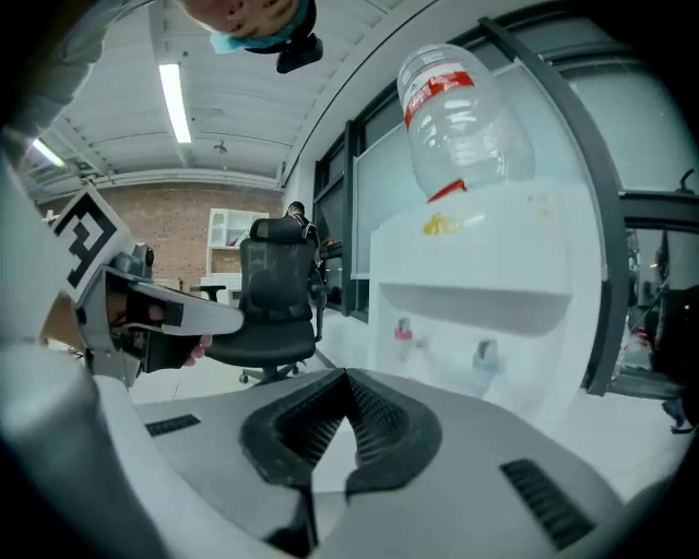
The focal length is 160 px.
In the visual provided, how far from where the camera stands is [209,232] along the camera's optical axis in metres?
2.17

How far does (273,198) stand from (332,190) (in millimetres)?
1661

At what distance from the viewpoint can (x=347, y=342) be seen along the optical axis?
101.0 centimetres

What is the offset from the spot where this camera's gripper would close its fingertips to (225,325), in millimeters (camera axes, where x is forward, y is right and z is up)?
(27, -111, 14)

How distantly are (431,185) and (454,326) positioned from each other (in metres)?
0.24

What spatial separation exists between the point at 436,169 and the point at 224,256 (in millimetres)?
3168

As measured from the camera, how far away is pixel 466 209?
0.14m

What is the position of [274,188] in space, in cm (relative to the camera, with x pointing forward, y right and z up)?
(267.0, -137.8, 179.7)

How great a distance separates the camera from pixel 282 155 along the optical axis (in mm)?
2241

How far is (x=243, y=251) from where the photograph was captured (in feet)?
3.22

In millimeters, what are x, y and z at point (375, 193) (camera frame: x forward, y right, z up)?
(1268, 221, 760)

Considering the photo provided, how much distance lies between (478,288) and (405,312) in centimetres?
13.4

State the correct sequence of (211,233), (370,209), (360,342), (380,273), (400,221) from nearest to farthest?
(400,221) → (380,273) → (360,342) → (370,209) → (211,233)

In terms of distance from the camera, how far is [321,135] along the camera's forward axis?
164.8 centimetres

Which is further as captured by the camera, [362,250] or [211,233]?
[211,233]

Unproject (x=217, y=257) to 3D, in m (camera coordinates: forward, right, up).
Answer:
(2.357, -2.220, 0.469)

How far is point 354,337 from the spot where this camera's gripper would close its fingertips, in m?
0.94

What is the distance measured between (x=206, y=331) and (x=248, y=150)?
3149mm

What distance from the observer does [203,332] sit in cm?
11.8

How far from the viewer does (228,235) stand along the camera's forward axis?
2304 millimetres

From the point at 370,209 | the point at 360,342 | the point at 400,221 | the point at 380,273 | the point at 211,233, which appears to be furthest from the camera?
the point at 211,233

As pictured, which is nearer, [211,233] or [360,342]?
[360,342]

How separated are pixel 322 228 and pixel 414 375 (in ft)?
7.11

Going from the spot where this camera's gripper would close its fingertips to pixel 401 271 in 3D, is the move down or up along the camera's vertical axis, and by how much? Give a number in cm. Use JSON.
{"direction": "up", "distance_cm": 7.1}

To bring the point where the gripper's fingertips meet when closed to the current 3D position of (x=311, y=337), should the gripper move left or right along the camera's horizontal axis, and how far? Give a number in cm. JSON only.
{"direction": "left", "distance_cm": 16.0}

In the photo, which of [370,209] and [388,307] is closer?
[388,307]

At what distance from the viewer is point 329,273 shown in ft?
6.78
